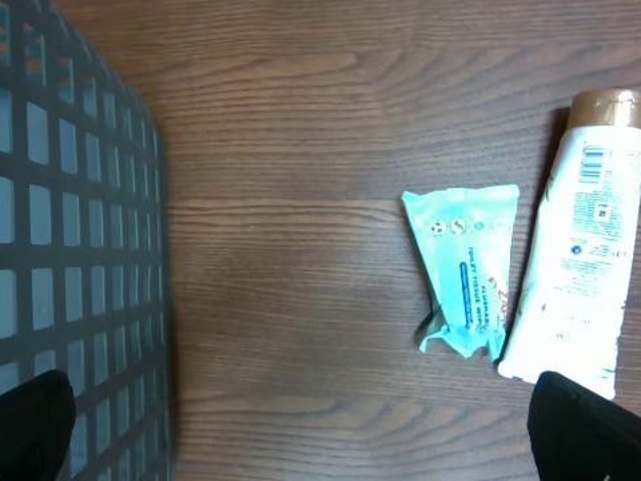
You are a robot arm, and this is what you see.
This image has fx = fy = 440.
How far away from the viewer does the spot at pixel (351, 163) sit?
35.9 cm
What's the depth to the spot at pixel (206, 334)?
36.6 cm
camera to the spot at pixel (350, 173) distance pls
35.9 cm
Under 20 cm from the camera, the spot at pixel (199, 187)?
No
Would the spot at pixel (517, 321) be more than 80 cm from the camera in this shot?
No
Let me know the depth of the spot at pixel (614, 392).
33.6 cm
